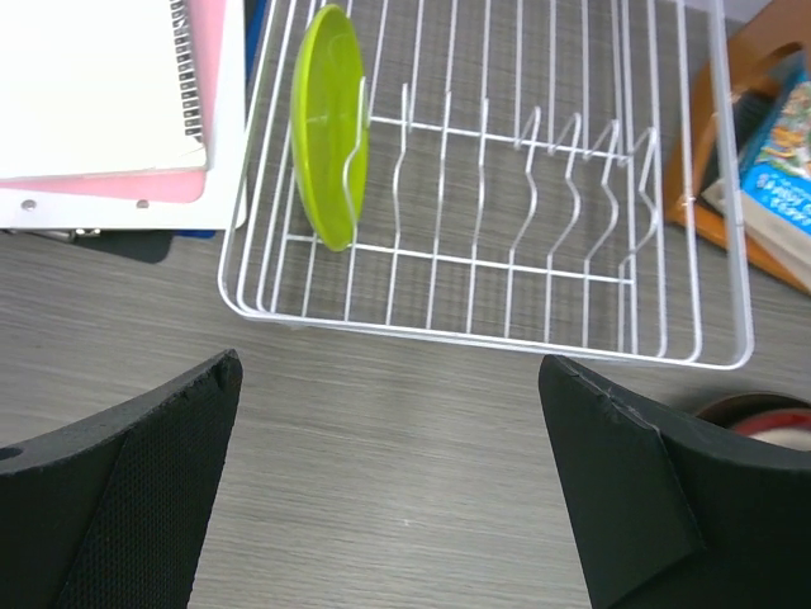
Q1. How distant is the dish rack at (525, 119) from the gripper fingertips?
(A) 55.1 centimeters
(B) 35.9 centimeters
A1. (B)

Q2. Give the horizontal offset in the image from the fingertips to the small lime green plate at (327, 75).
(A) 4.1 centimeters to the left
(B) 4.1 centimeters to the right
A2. (A)

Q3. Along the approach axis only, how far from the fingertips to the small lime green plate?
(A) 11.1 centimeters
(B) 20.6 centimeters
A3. (B)

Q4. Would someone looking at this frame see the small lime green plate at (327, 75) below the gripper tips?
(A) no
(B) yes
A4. (A)

